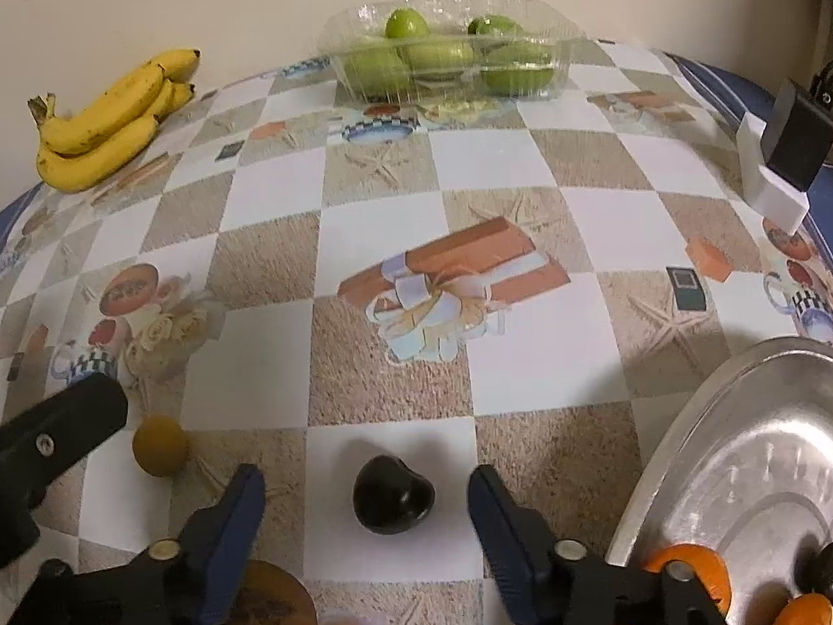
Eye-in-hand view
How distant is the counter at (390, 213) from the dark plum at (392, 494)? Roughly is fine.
Approx. 0.14 m.
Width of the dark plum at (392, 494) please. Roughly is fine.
Approx. 0.03 m.
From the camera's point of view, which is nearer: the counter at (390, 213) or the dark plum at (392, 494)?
The dark plum.
